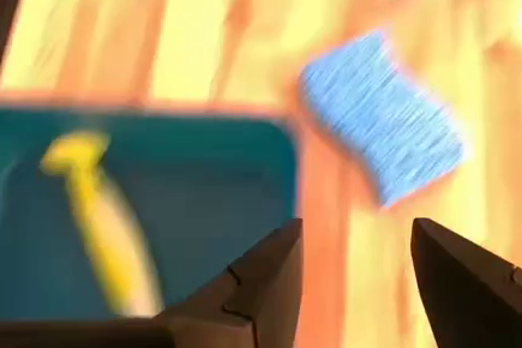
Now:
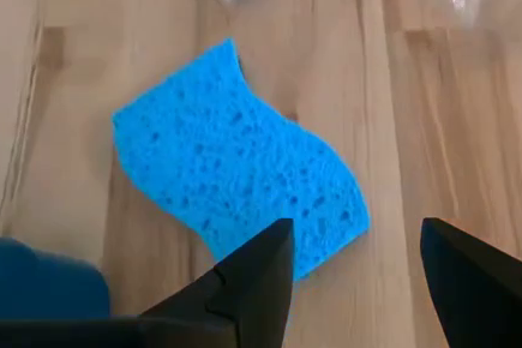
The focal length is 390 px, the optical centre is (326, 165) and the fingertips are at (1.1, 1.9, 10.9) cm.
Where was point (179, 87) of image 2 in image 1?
[347, 57]
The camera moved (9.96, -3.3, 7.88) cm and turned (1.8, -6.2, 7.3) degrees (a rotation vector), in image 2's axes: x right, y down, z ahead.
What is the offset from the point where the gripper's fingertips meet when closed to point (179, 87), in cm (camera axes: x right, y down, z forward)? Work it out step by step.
In image 1: (347, 57)
Lens distortion: small
With the camera's turn undone = (347, 57) rotated by (-1.8, 6.2, -7.3) degrees = (376, 65)
Parallax in x = 376 − 179 = 197 px
Pixels from centre = 376 − 326 = 50 px
Depth = (focal length × move right − pixels from centre × move ahead) ÷ parallax = (390 × 9.96 − 50 × 7.88) ÷ 197 = (3884.4 − 394) ÷ 197 = 3490.4 ÷ 197 = 17.7 cm
Right of the camera = (x − centre x) × depth ÷ focal length = (179 − 326) × 17.7 ÷ 390 = -6.7 cm
Down from the camera = (y − centre y) × depth ÷ focal length = (87 − 165) × 17.7 ÷ 390 = -3.5 cm
From the fingertips = (right, down, depth) − fingertips = (-6.7, -3.5, 17.7) − (1.1, 1.9, 10.9) = (-7.8, -5.4, 6.8) cm
Between the fingers? no
